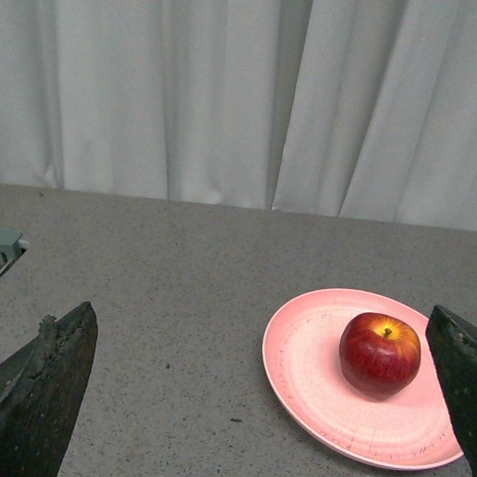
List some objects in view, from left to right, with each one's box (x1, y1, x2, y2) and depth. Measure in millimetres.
1. pink plate: [262, 289, 462, 470], 385 mm
2. red apple: [339, 312, 421, 398], 375 mm

